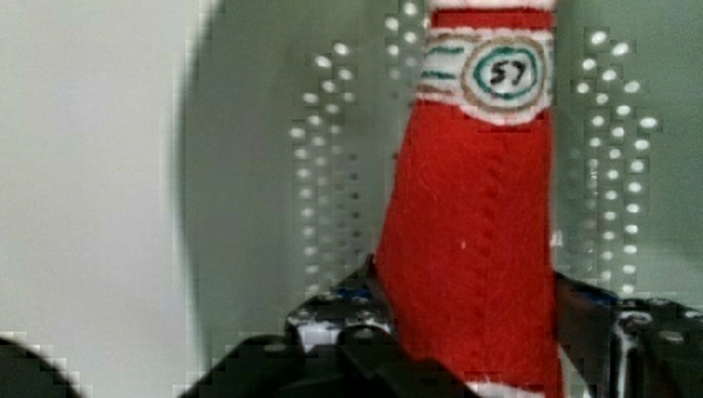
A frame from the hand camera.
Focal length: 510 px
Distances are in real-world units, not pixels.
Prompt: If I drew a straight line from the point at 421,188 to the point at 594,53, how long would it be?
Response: approximately 8.9 cm

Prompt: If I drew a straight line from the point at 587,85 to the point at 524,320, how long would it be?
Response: approximately 9.5 cm

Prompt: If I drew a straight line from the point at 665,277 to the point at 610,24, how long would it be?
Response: approximately 10.1 cm

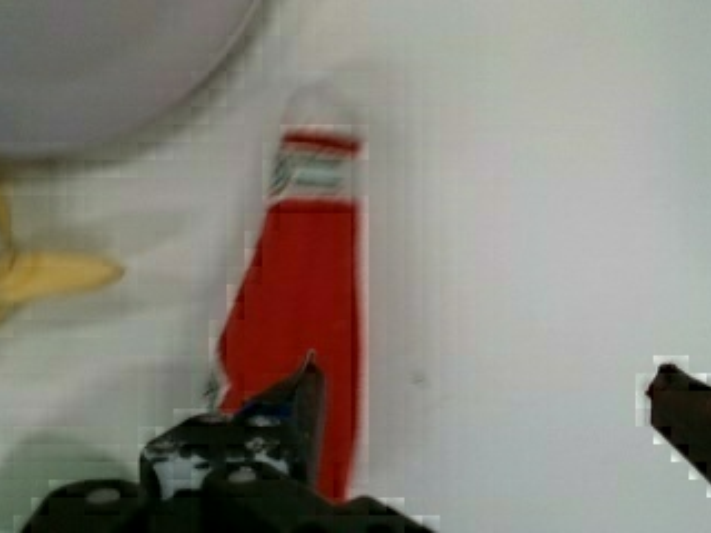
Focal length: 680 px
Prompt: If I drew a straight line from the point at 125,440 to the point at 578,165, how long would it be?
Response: approximately 22.4 cm

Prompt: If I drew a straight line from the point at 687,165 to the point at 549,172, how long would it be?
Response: approximately 6.0 cm

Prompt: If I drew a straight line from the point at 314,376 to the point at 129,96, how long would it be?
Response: approximately 18.4 cm

